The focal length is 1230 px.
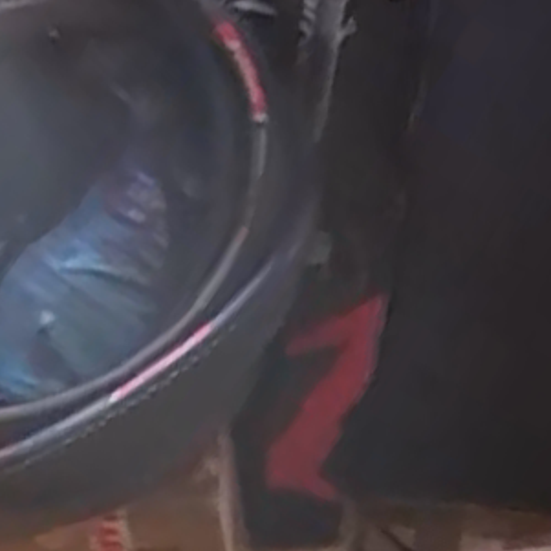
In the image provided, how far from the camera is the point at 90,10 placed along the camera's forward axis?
1542 millimetres

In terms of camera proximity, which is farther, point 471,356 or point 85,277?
point 471,356

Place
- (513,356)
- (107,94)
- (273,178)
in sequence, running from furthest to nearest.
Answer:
(513,356), (107,94), (273,178)

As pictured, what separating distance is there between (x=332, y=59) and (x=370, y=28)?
0.095 meters

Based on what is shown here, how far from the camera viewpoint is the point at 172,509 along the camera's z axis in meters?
1.425

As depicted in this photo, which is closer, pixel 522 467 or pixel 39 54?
pixel 39 54

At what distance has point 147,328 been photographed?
1.438 meters

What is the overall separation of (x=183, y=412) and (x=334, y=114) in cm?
43.3

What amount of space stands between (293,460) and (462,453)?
1.409ft

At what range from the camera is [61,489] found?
4.728ft

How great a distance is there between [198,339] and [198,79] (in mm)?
332

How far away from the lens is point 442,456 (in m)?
1.978

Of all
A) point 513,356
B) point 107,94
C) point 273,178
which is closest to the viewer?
point 273,178

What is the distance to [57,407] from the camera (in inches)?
55.27

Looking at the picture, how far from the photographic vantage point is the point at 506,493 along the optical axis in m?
1.955

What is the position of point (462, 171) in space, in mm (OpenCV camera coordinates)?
(230, -127, 1530)

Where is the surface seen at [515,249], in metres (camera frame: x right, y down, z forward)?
(0.303, -0.032, 1.557)

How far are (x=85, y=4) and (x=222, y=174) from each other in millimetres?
295

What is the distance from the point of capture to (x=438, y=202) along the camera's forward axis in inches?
62.76

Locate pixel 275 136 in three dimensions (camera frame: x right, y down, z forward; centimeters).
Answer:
(0.0, -15.5, 140.2)

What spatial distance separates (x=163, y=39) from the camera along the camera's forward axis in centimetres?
148.6

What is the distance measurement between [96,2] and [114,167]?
198 millimetres

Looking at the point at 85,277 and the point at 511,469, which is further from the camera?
the point at 511,469
